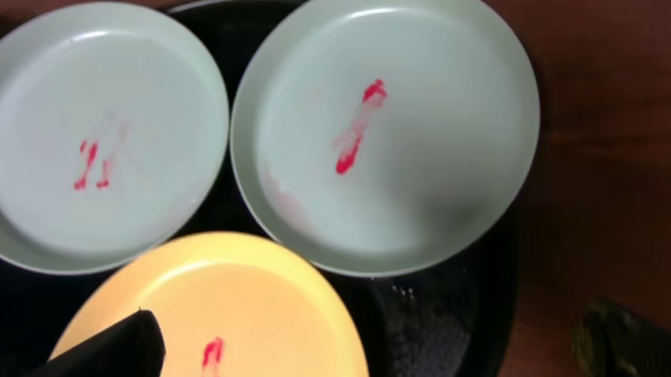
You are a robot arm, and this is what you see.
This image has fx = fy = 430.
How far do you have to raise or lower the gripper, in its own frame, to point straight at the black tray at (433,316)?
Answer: The gripper's vertical error to the black tray at (433,316), expressed in its own frame, is 9.7 cm down.
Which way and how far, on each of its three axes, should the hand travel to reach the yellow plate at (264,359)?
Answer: To get to the yellow plate: 5.2 cm left, 11.2 cm down and 9.7 cm forward.
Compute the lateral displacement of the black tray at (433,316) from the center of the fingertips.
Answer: Maybe 4.2 cm right.
